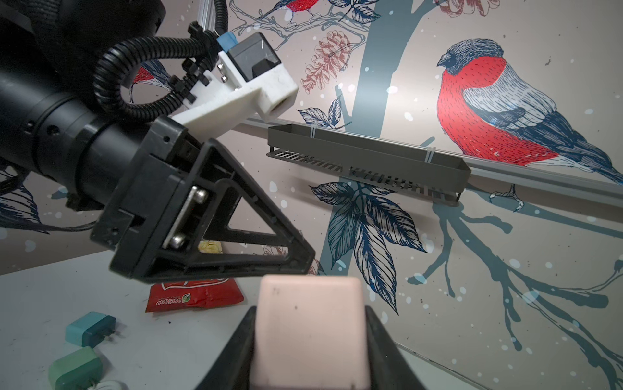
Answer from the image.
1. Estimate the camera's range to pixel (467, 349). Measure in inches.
approximately 19 in
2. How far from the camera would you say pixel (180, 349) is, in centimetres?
approximately 37 cm
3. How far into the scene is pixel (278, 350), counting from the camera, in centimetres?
approximately 7 cm
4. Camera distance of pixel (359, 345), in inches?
approximately 3 in
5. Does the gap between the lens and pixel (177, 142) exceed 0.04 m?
yes
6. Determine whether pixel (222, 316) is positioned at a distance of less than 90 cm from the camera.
yes
